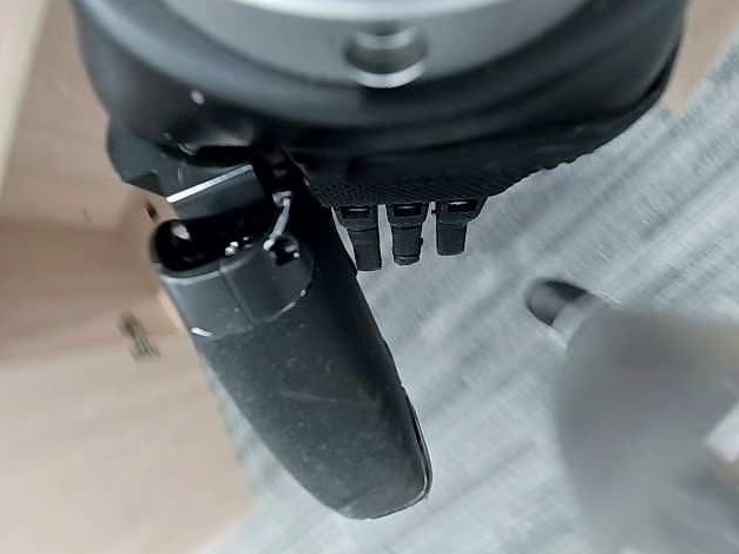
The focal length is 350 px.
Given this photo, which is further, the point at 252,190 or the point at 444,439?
the point at 444,439

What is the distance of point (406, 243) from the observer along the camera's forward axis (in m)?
0.200

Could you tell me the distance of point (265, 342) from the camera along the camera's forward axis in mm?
62

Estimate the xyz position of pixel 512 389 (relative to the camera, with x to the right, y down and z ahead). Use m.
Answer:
(0.224, 0.178, 0.560)

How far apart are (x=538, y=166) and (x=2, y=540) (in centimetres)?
74.4

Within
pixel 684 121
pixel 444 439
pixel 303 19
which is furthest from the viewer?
pixel 444 439

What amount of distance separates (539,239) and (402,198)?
1.681ft

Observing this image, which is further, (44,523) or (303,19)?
(44,523)

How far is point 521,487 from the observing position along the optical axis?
55.7 centimetres

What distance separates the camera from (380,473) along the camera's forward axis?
8.1cm

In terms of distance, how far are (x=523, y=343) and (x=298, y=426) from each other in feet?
1.778

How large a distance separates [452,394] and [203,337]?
606 millimetres

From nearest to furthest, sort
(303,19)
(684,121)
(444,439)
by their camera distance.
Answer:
1. (303,19)
2. (684,121)
3. (444,439)

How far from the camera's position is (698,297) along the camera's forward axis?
441 millimetres

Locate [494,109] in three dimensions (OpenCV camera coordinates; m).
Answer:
(0.017, -0.023, 0.050)

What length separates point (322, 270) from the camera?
0.215ft

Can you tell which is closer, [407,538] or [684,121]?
[684,121]

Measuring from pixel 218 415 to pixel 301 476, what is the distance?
2.625ft

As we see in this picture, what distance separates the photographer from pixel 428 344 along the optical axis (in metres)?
0.626

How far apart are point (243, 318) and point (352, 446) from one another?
38 millimetres

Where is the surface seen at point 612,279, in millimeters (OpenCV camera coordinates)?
(326, 4, 486)

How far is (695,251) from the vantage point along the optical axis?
449 mm

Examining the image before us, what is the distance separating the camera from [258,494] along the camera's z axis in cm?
75.7
